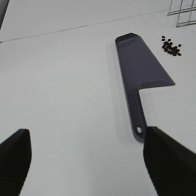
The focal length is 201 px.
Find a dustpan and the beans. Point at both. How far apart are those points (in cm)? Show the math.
Dustpan: at (142, 69), depth ≈ 50.0 cm
Beans: at (173, 51), depth ≈ 52.7 cm
Difference in the image plane ≈ 10.2 cm
Depth difference = 52.7 − 50.0 = 2.7 cm
Straight-line distance = √(difference in the image plane² + depth difference²) = √(10.2² + 2.7²) = 10.6 cm
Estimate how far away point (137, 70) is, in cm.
50.1
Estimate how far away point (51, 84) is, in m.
0.510
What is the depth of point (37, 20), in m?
0.733
